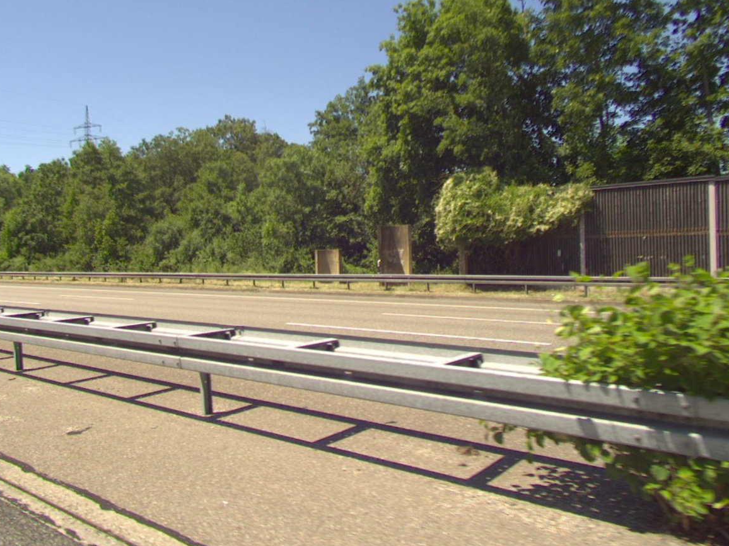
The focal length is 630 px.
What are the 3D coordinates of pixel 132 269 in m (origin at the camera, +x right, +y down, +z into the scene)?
(-15.91, -0.20, 41.83)

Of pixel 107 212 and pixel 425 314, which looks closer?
pixel 425 314

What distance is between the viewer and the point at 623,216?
22664 millimetres

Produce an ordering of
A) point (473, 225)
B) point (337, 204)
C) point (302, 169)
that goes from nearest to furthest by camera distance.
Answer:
point (473, 225) → point (302, 169) → point (337, 204)

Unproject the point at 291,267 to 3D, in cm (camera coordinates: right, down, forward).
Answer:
(-394, -27, 3359)

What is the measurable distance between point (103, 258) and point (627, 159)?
115 ft

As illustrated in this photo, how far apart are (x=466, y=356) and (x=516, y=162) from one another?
20362 millimetres

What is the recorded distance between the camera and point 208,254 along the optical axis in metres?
38.9

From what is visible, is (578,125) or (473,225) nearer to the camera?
(473,225)

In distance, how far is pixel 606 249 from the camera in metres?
23.1

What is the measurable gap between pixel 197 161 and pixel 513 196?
5293cm

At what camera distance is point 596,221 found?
23.2 m

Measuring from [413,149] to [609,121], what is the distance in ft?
25.9

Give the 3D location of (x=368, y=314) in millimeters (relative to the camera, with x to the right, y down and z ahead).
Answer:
(85, 1091, 17185)

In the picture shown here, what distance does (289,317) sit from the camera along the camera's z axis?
1568 centimetres

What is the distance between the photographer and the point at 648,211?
2225 cm

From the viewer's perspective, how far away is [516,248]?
25.3m

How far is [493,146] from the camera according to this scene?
86.1 feet

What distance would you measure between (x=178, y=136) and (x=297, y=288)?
54426 millimetres

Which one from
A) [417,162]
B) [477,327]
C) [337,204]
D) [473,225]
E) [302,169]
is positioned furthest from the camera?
[337,204]

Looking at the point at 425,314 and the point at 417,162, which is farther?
the point at 417,162

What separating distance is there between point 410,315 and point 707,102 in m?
16.5

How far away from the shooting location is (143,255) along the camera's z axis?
41.9 m
